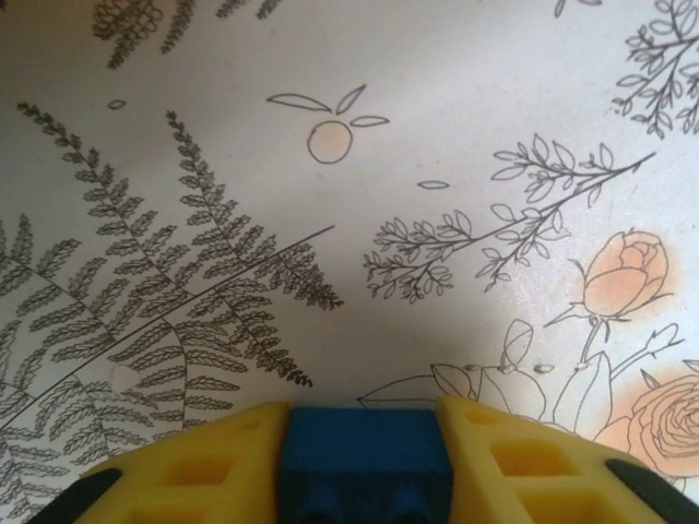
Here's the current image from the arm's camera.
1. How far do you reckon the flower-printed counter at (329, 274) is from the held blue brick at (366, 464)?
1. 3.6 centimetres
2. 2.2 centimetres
1
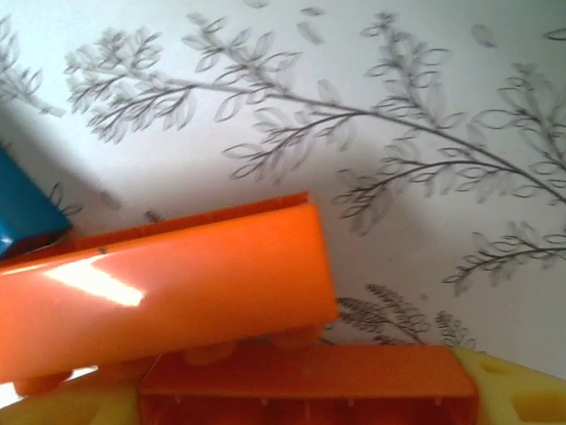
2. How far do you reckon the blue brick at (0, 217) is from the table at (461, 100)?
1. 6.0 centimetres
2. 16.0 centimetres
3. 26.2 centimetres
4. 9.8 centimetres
4
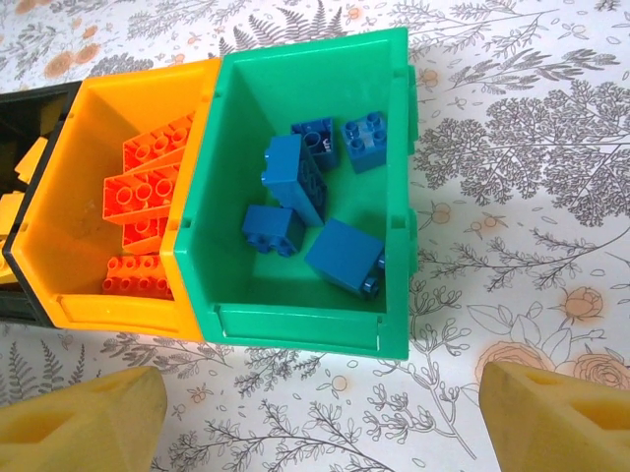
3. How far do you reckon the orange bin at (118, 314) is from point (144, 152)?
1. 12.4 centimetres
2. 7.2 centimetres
1
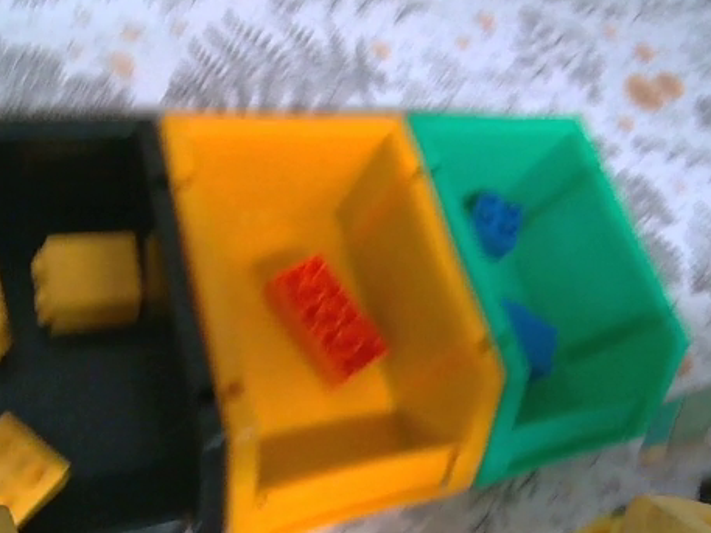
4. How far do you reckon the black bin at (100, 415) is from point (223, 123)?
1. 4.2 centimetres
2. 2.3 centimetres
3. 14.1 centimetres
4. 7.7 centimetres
3
